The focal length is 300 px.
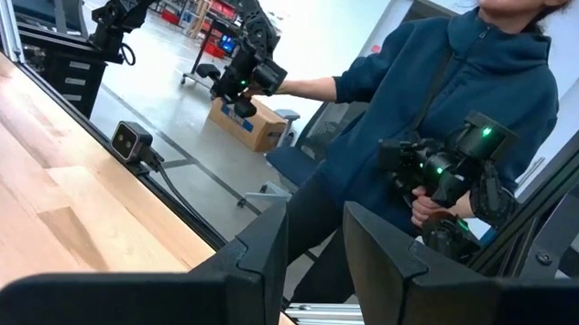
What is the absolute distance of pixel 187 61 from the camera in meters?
4.362

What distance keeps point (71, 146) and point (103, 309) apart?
19.10 inches

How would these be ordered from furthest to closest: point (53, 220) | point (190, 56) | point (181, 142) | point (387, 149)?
point (190, 56) > point (181, 142) > point (387, 149) > point (53, 220)

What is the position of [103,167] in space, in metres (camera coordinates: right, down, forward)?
(-0.261, 0.008, 0.416)

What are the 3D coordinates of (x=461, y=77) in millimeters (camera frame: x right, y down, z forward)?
(333, -165, 570)

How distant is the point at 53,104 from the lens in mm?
493

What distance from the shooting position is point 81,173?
1.266ft

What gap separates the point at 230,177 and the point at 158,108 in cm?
112.6

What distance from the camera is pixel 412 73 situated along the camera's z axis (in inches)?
24.13

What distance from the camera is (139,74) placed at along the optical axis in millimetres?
3428

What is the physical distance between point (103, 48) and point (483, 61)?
0.894 m

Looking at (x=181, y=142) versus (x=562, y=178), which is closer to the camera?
(x=562, y=178)

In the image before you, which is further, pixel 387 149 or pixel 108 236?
pixel 387 149

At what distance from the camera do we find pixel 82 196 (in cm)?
35.3

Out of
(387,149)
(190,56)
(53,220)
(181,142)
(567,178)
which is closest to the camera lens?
(567,178)

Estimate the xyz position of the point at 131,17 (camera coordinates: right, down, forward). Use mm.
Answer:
(-405, -371, 761)

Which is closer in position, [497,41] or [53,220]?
[53,220]

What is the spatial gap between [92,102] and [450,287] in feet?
3.168

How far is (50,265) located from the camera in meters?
0.265

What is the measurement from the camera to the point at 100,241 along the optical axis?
31.1cm

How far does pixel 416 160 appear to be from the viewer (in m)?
0.494

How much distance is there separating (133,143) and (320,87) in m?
0.470

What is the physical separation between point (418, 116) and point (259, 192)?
1.847 m
